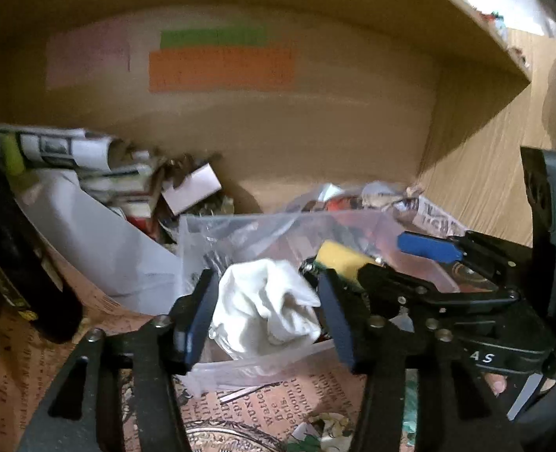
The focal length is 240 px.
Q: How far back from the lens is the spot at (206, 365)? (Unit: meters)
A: Around 0.119 m
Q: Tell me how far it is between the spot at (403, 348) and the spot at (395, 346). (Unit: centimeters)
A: Around 0.3 cm
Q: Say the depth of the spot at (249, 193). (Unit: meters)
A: Around 0.392 m
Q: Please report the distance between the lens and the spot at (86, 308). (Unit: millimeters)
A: Around 196 mm
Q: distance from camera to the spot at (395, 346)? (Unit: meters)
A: Around 0.067 m
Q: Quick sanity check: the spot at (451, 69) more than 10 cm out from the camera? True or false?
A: True
